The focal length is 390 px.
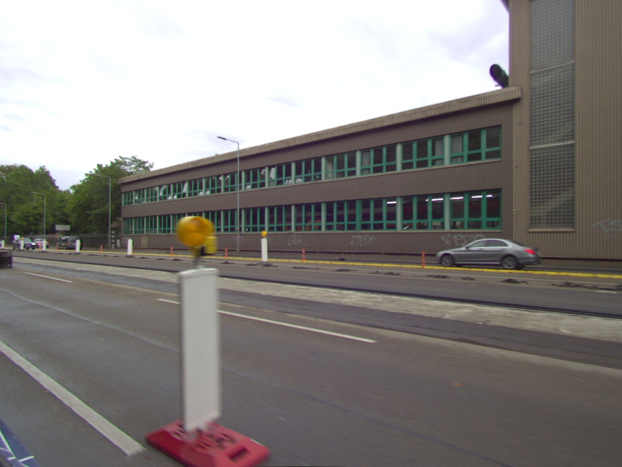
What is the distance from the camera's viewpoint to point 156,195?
172 ft

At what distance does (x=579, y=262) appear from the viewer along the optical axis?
2135 cm

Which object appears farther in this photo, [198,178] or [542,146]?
[198,178]

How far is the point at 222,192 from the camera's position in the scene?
42.9 m

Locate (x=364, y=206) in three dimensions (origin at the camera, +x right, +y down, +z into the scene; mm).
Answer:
(4921, -2449, 35875)

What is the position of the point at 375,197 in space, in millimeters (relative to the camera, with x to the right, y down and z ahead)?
(4985, -2745, 30110)

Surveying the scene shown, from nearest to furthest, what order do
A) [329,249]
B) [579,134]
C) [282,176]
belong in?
[579,134]
[329,249]
[282,176]

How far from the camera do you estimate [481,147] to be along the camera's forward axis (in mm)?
25243

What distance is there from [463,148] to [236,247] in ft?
80.6

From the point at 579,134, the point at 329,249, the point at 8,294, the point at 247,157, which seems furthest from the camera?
the point at 247,157

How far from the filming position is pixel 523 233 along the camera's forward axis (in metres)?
23.5

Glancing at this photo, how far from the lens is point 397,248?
2879cm

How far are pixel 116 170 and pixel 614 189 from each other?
201 feet

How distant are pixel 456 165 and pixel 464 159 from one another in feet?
2.02

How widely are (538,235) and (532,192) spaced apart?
249 cm

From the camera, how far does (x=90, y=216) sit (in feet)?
189

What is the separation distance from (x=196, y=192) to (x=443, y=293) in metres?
40.9

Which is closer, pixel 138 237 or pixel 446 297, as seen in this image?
pixel 446 297

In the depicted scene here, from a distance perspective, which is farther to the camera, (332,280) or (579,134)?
(579,134)

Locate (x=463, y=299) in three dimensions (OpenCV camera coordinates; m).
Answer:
(3.33, 1.40, 8.57)

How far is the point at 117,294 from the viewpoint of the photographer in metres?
10.5

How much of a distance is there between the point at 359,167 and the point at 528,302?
2407 centimetres

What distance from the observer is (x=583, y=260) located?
71.1 feet
